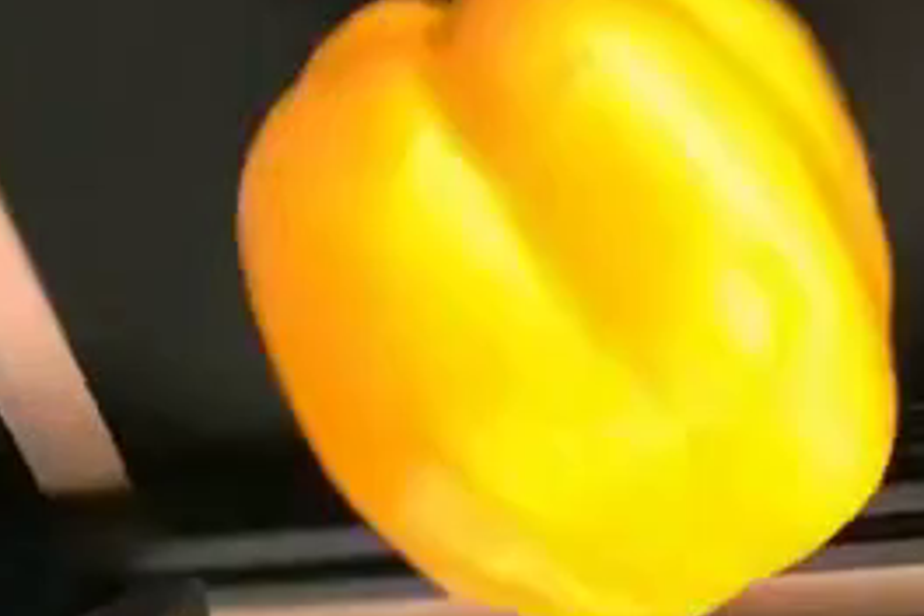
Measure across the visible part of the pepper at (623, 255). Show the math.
Real span: about 8.1 cm
Edge pixels: (310, 436), (852, 123)
Span in pixels = sqrt((852 - 310)^2 + (436 - 123)^2) = 626 px
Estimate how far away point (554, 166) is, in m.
0.128
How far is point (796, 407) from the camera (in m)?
0.134
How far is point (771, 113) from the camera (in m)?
0.130
